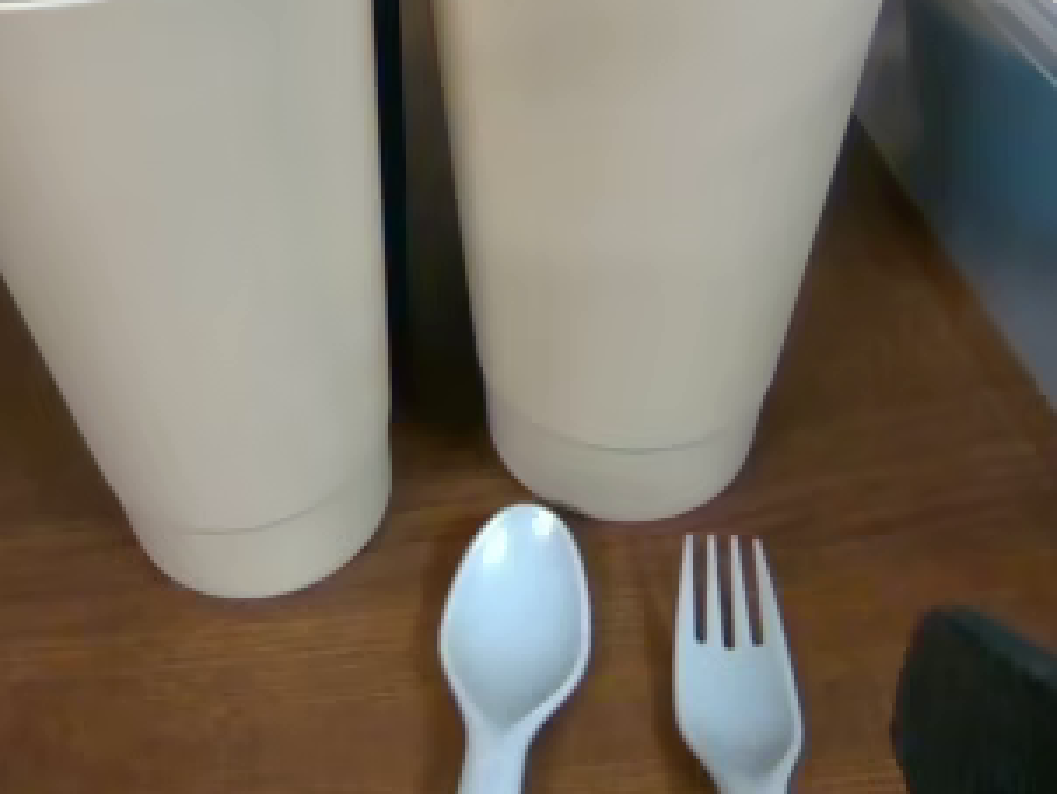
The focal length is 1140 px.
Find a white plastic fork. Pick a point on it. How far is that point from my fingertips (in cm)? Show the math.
Where the fingertips would meet: pixel (357, 673), depth ≈ 9.5 cm
White plastic fork: pixel (733, 666), depth ≈ 24.6 cm
Forward = object depth - fingertip depth = 24.6 - 9.5 = 15.1 cm
Right of the fingertips ≈ 8.0 cm
Down from the fingertips ≈ 5.2 cm
Total distance = √(forward² + right² + down²) = √(15.1² + 8.0² + 5.2²) = 17.9 cm
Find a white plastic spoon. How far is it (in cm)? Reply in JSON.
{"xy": [516, 617], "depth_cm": 25.7}
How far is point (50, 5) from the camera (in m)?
0.161
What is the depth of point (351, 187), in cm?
21.2
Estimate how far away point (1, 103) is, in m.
0.175
